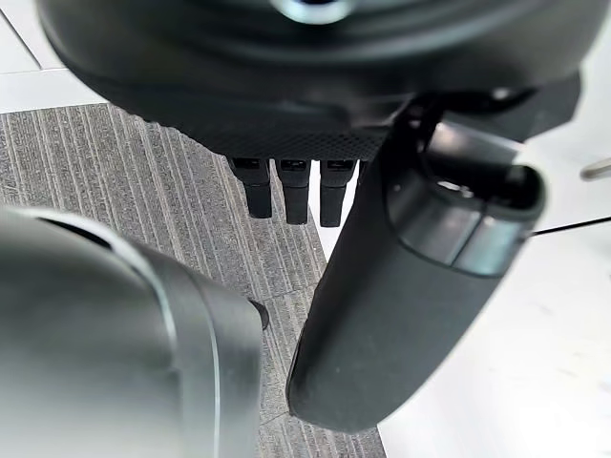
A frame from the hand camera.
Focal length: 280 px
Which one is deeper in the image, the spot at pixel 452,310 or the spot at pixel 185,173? The spot at pixel 185,173, by depth.
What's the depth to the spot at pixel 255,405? About 11.0 cm.
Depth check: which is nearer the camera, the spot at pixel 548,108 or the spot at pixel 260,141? The spot at pixel 548,108, by the look of it.
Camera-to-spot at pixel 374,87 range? Estimated at 4.7 cm.
